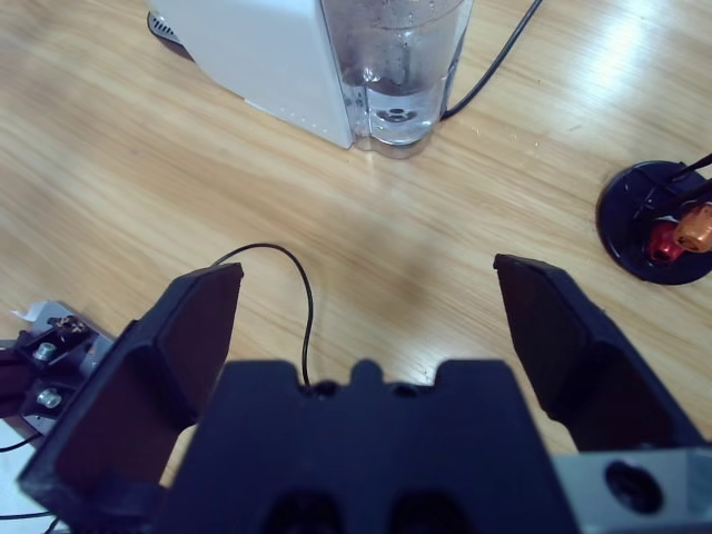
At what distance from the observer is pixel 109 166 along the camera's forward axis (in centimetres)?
34.5

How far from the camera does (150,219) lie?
33.2 centimetres

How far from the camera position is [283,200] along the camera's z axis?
0.322 meters

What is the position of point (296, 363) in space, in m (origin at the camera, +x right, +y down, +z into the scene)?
(-0.062, 0.073, 0.298)

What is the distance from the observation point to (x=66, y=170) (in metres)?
0.350

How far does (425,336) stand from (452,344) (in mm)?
24

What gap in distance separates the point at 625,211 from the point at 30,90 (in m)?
0.650

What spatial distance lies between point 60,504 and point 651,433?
105 millimetres

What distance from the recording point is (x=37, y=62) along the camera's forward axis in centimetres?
37.7

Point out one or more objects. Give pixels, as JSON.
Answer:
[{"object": "black cable", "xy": [310, 300]}]

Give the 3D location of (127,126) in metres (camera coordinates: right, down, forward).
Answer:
(-0.255, -0.168, 0.350)

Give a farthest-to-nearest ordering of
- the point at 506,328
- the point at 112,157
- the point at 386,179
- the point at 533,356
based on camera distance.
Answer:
the point at 112,157
the point at 386,179
the point at 506,328
the point at 533,356

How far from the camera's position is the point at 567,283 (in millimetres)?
90

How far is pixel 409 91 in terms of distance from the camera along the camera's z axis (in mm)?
229

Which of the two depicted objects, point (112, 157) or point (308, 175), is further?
point (112, 157)

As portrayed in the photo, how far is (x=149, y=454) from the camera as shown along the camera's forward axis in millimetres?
75

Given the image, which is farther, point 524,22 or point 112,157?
point 112,157

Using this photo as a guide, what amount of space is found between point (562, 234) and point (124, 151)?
1.456 feet
